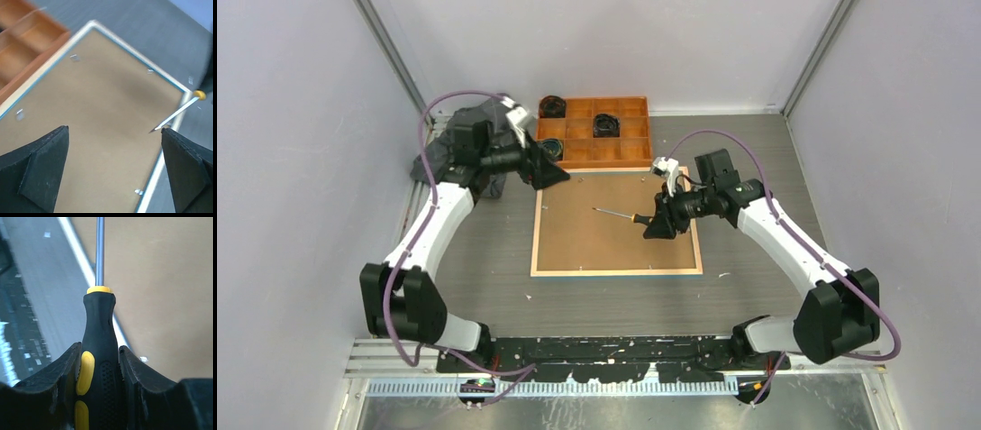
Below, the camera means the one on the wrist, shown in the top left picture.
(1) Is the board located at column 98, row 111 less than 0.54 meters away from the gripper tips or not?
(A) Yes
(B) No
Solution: (A)
